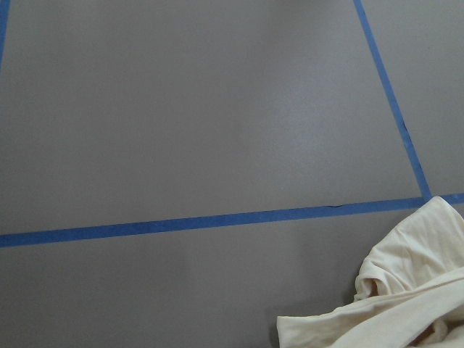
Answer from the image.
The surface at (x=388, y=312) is 1.8 cm above the table.
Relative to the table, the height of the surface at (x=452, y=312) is 2.5 cm.
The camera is 28.3 cm above the table.
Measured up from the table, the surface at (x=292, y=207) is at 0.0 cm.
